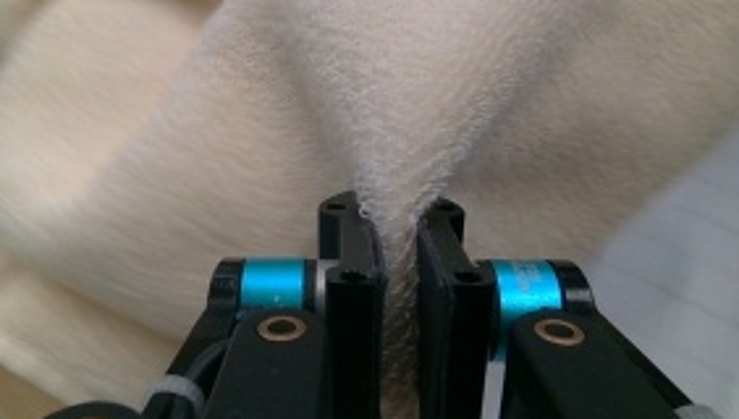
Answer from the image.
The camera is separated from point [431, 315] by 3.4 in.
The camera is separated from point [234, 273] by 3.3 in.
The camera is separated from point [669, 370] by 7.0 in.
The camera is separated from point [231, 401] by 2.3 in.
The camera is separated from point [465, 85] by 4.9 in.
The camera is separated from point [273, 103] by 5.8 in.
